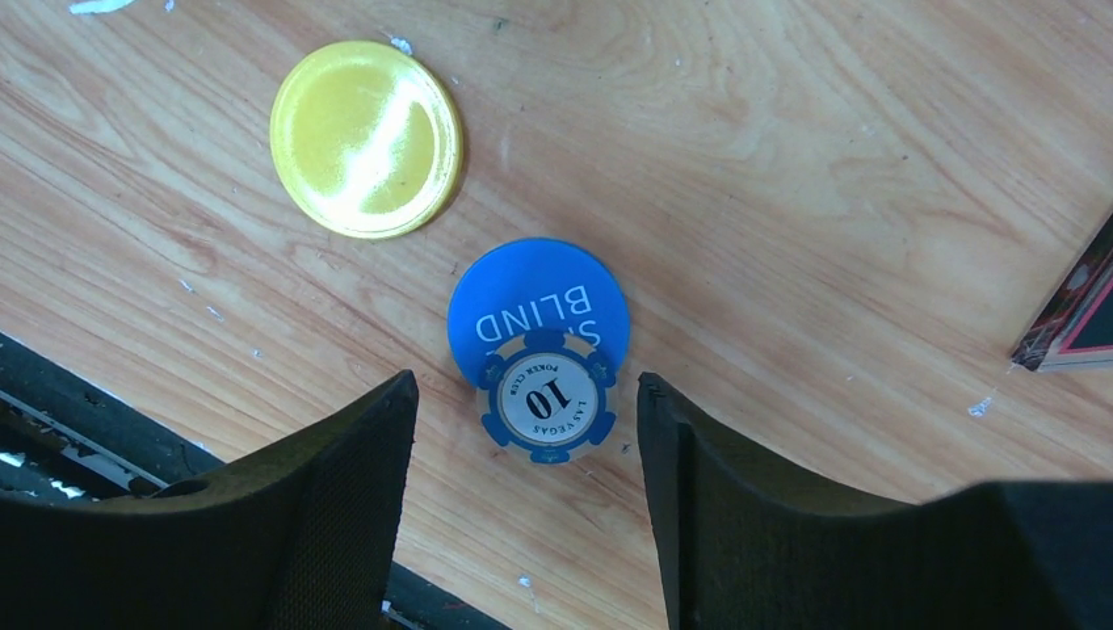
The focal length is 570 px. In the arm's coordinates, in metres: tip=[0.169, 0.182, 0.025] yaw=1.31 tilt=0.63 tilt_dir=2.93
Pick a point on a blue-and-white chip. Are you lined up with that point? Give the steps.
Blue-and-white chip: pixel (546, 379)
Going straight down, the gripper lands at: (530, 377)
Offset right in the picture ≈ 0.004 m
Offset up in the picture ≈ -0.001 m
Picture right, in the arm's axes = (cos(yaw), sin(yaw)) = (cos(1.31), sin(1.31)) = (0.258, 0.966)
Picture up, in the arm's axes = (-sin(yaw), cos(yaw)) = (-0.966, 0.258)
Move = offset right × picture right + offset up × picture up = 0.004 × (0.258, 0.966) + (-0.001) × (-0.966, 0.258) = (0.002, 0.004) m
New position = tip + move = (0.169, 0.182) + (0.002, 0.004) = (0.171, 0.186) m
Length of the move = √(0.002² + 0.004²) = 0.004 m
Lined up (within 0.02 m)? 0.004 < 0.02, so yes
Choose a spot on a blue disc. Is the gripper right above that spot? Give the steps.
Blue disc: pixel (538, 285)
Going straight down, the gripper lands at: (530, 377)
Offset right in the picture ≈ 0.002 m
Offset up in the picture ≈ 0.024 m
Picture right, in the arm's axes = (cos(yaw), sin(yaw)) = (cos(1.31), sin(1.31)) = (0.258, 0.966)
Picture up, in the arm's axes = (-sin(yaw), cos(yaw)) = (-0.966, 0.258)
Move = offset right × picture right + offset up × picture up = 0.002 × (0.258, 0.966) + 0.024 × (-0.966, 0.258) = (-0.023, 0.008) m
New position = tip + move = (0.169, 0.182) + (-0.023, 0.008) = (0.146, 0.190) m
Length of the move = √((-0.023)² + 0.008²) = 0.024 m
Lined up (within 0.02 m)? 0.024 ≥ 0.02, so no
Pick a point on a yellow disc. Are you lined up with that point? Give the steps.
Yellow disc: pixel (365, 124)
Going straight down, the gripper lands at: (530, 377)
Offset right in the picture ≈ -0.043 m
Offset up in the picture ≈ 0.066 m
Picture right, in the arm's axes = (cos(yaw), sin(yaw)) = (cos(1.31), sin(1.31)) = (0.258, 0.966)
Picture up, in the arm's axes = (-sin(yaw), cos(yaw)) = (-0.966, 0.258)
Move = offset right × picture right + offset up × picture up = -0.043 × (0.258, 0.966) + 0.066 × (-0.966, 0.258) = (-0.075, -0.025) m
New position = tip + move = (0.169, 0.182) + (-0.075, -0.025) = (0.094, 0.157) m
Length of the move = √((-0.075)² + (-0.025)²) = 0.079 m
Lined up (within 0.02 m)? 0.079 ≥ 0.02, so no
